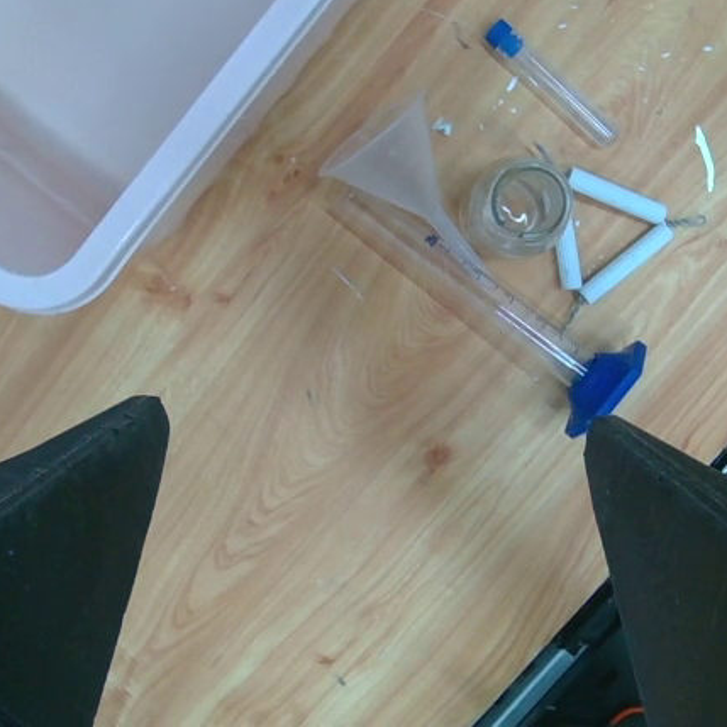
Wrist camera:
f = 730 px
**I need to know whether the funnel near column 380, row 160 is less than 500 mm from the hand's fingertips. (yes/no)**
Yes

